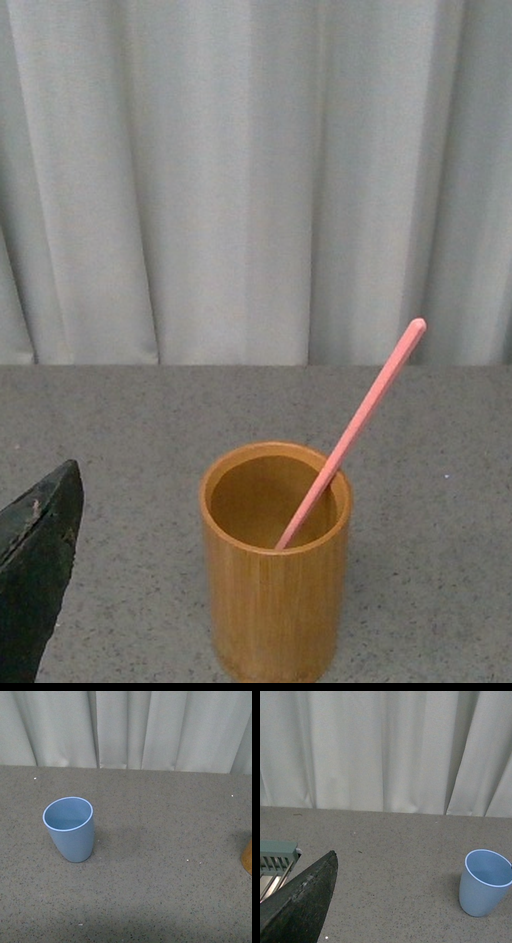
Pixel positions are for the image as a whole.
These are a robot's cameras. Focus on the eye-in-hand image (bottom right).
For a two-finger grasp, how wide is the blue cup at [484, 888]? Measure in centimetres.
About 7.7 cm
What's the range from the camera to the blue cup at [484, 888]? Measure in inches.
About 12.6 in
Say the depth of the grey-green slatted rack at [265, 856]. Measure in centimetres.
About 47.1 cm
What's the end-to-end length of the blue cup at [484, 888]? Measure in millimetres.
About 120 mm
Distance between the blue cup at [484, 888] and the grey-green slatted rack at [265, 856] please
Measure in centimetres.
About 46.3 cm
